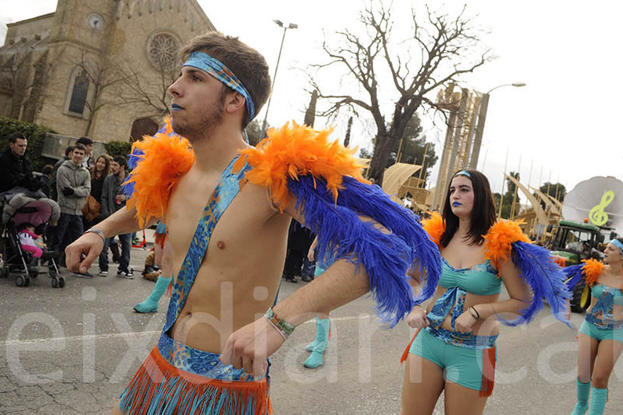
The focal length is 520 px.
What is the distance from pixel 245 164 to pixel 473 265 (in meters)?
1.84

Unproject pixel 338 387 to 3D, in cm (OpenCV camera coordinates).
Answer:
(25, 165, 475)

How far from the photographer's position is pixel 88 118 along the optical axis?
29168 millimetres

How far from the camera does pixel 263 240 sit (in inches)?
68.2

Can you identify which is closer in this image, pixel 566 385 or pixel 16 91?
pixel 566 385

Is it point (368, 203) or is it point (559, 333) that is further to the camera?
point (559, 333)

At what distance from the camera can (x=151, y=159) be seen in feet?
6.99

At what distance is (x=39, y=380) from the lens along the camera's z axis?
381cm

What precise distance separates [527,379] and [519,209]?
29849 millimetres

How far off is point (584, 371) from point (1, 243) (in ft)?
22.5

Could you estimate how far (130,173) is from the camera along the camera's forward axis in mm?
2272

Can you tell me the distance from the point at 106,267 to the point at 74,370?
13.2ft

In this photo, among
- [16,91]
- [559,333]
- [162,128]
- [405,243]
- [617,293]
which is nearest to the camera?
[405,243]

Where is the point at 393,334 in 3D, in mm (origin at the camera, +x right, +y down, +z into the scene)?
(1168, 1801, 7327)

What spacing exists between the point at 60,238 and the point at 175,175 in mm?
6208

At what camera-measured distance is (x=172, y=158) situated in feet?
6.94

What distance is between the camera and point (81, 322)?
5.30 metres

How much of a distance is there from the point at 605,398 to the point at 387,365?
214 centimetres

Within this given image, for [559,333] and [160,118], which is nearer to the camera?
[559,333]

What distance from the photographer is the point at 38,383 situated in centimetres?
376

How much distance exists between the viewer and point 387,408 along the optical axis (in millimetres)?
4449

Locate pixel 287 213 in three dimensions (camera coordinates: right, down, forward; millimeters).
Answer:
(-78, 20, 1680)

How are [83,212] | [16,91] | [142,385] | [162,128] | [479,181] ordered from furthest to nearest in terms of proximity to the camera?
[16,91], [83,212], [479,181], [162,128], [142,385]
